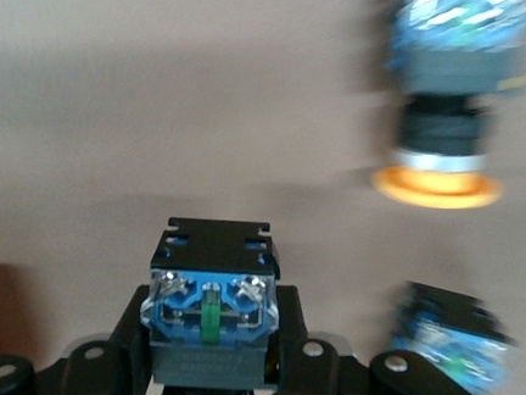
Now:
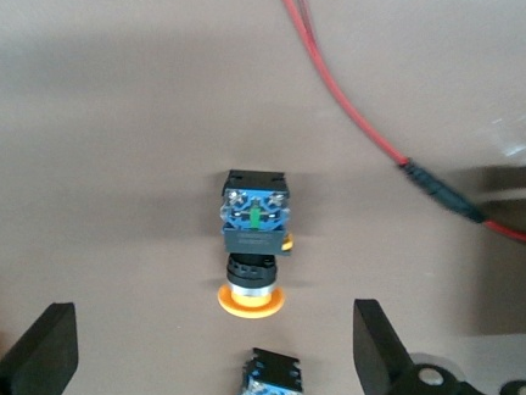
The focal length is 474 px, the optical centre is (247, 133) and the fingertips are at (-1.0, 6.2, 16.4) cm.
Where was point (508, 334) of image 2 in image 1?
out of view
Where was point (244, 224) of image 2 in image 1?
[443, 40]
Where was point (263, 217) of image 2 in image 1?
[478, 25]
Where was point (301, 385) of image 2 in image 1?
[501, 332]
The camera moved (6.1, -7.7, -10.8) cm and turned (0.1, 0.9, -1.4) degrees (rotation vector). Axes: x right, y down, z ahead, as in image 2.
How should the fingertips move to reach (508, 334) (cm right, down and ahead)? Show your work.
Match in image 1: out of view, so can't triangulate
Depth ≈ 30.1 cm
Right of the camera ≈ 16.8 cm
Down from the camera ≈ 12.9 cm
Offset = (right, down, depth) - fingertips = (16.8, 12.9, 30.1) - (-1.0, 6.2, 16.4) = (17.8, 6.7, 13.7) cm
Is that point where the fingertips would close? no
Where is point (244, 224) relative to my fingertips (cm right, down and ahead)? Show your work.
Match in image 1: (443, 40)
Lens distortion: small
Corrected for the turn = (443, 40) rotated by (-0.1, -0.9, 1.4) degrees = (436, 46)
Parallax in x = 436 - 244 = 192 px
Pixels from centre = 436 - 247 = 189 px
Depth = (focal length × move right - pixels from centre × move ahead) / parallax = (474 × 6.1 - 189 × (-10.8)) / 192 = (2891.4 - (-2041.2)) / 192 = 4932.6 / 192 = 25.7 cm
Right of the camera = (x - centre x) × depth / focal length = (244 - 247) × 25.7 / 474 = -0.2 cm
Down from the camera = (y - centre y) × depth / focal length = (224 - 133) × 25.7 / 474 = 4.9 cm
Offset = (right, down, depth) - fingertips = (-0.2, 4.9, 25.7) - (-1.0, 6.2, 16.4) = (0.8, -1.3, 9.3) cm
Is that point where the fingertips would close? no
